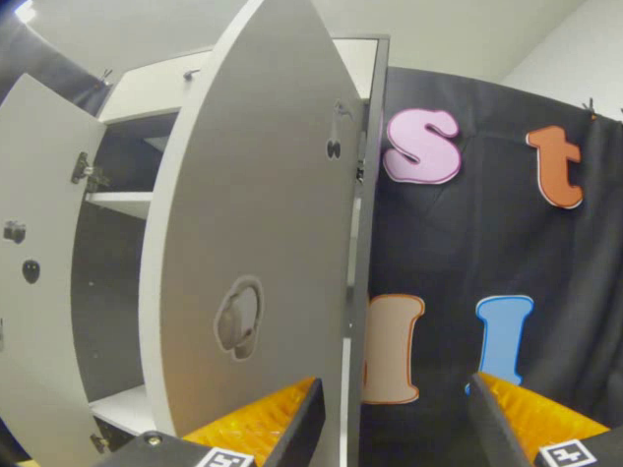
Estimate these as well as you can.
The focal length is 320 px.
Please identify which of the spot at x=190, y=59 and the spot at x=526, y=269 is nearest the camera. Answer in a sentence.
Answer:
The nearer to the camera, of the spot at x=190, y=59 and the spot at x=526, y=269, is the spot at x=190, y=59.
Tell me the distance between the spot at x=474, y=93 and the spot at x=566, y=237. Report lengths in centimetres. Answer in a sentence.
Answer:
A straight line from the spot at x=474, y=93 to the spot at x=566, y=237 would be 51.6 cm long.
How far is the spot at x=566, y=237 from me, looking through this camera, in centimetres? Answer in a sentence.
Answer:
From where the picture was taken, the spot at x=566, y=237 is about 61.4 cm away.
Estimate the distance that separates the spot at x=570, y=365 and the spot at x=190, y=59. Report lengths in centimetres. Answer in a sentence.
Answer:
distance from the spot at x=570, y=365 to the spot at x=190, y=59 is roughly 117.2 cm
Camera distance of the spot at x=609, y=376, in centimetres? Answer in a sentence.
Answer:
The range from the camera to the spot at x=609, y=376 is 51.3 cm.
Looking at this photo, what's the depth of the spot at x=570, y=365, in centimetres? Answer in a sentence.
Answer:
The depth at the spot at x=570, y=365 is 55.3 cm.
